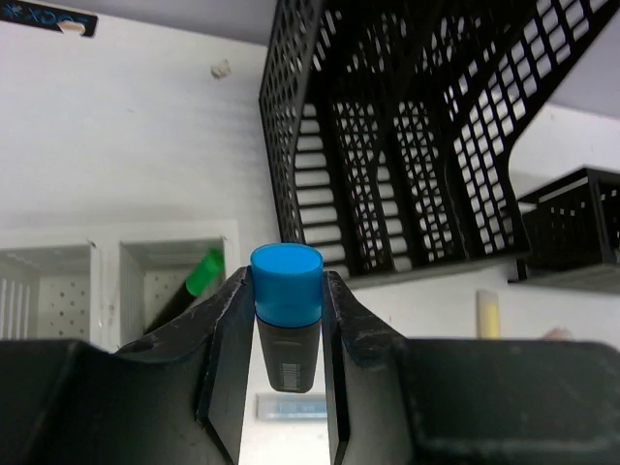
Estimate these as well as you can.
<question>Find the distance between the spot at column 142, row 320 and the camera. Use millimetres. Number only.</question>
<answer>345</answer>
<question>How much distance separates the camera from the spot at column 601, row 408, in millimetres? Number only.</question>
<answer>30</answer>
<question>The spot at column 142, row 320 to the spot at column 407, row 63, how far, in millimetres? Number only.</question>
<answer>316</answer>
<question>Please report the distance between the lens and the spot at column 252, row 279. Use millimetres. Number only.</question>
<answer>140</answer>
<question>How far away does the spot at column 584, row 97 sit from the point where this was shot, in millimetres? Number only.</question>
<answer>587</answer>
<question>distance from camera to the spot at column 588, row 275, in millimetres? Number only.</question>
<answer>411</answer>
